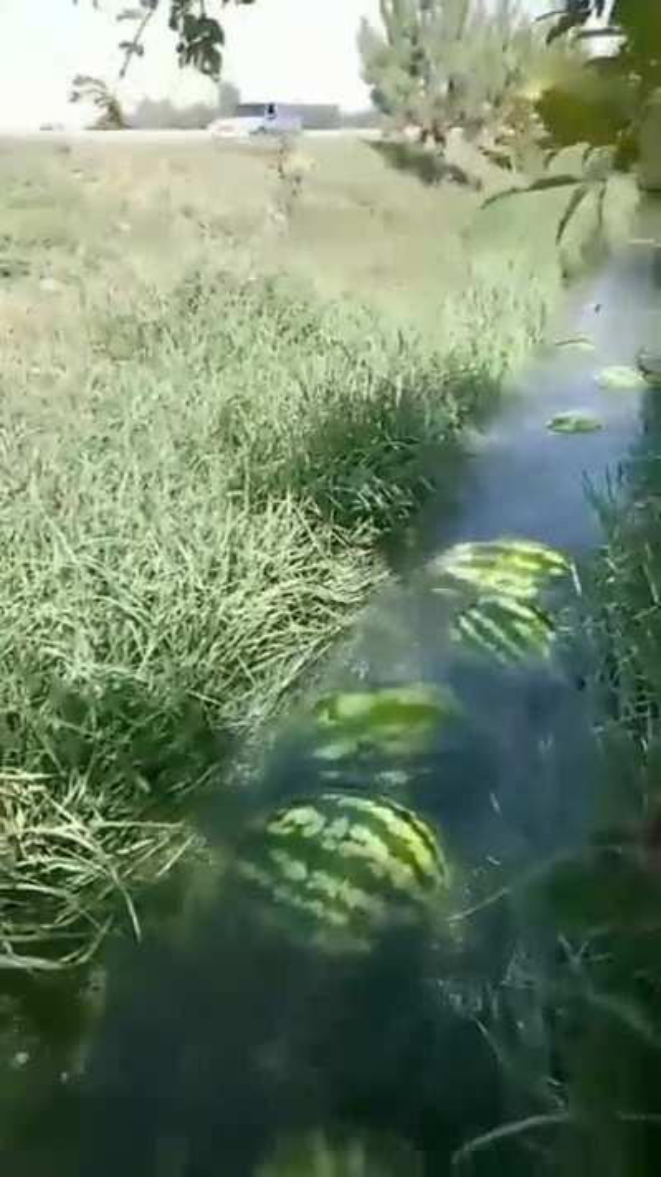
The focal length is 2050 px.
How far is the floating watermelon at pixel column 344, row 868 from me, looking through this camera? Answer in a sentence.
Answer:
The camera is 289 cm from the floating watermelon at pixel column 344, row 868.
Please determine how far apart the spot at column 486, row 731 and the floating watermelon at pixel column 344, row 868 are. Answer in a sentence.
Answer:
That's roughly 36 cm.
In three-dimensional space, how far apart are the spot at column 45, row 377 and the spot at column 329, row 214? Tell me briefly.
Answer:
Around 53 cm.
